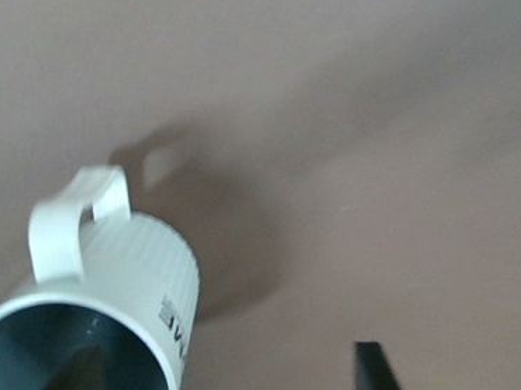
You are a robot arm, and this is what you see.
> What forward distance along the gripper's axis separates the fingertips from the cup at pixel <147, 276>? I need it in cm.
4.1 centimeters
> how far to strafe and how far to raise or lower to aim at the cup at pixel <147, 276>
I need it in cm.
3.3 centimeters to the left and 1.3 centimeters up
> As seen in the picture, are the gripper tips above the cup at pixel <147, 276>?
no
